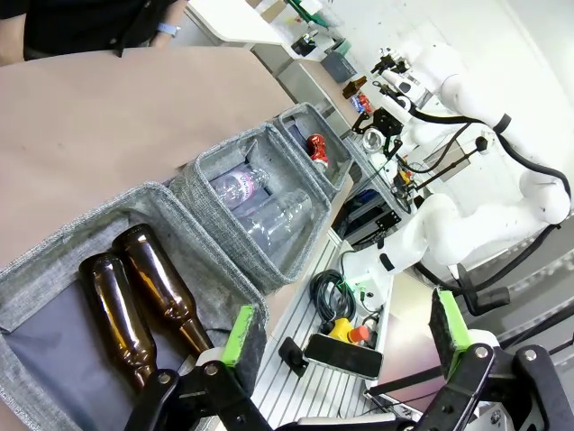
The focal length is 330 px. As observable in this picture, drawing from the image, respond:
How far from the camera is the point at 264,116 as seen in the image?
33.19 inches

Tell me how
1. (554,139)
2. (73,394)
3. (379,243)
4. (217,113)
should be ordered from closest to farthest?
1. (73,394)
2. (217,113)
3. (379,243)
4. (554,139)

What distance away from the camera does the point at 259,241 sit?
1.810 feet

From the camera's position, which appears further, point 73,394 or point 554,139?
point 554,139

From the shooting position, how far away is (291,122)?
35.69 inches

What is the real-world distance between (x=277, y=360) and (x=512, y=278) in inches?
138.26

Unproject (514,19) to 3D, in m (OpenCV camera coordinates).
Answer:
(2.249, -1.953, 2.218)

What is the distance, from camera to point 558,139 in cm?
251.1

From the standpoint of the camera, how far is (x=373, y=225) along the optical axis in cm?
214.3

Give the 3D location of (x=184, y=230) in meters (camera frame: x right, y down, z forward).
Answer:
(-0.123, 0.018, 0.378)

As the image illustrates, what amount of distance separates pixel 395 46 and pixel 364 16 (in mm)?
437

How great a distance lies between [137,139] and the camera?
0.479 m

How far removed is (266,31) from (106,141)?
115.1 centimetres

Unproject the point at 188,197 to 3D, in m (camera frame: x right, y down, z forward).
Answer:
(-0.132, -0.025, 0.425)

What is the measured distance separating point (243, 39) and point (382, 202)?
5.113 ft

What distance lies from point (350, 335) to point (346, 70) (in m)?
1.977

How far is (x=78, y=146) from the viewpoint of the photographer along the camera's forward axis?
38.8 cm

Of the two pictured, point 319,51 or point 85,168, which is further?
point 319,51

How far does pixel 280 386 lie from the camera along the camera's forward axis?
0.611 m

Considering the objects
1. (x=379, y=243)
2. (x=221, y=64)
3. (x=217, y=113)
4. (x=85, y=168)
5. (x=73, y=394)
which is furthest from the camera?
(x=379, y=243)

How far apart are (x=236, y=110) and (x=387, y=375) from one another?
0.794 meters

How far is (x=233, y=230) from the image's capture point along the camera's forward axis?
16.31 inches

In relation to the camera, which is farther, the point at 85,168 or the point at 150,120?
the point at 150,120
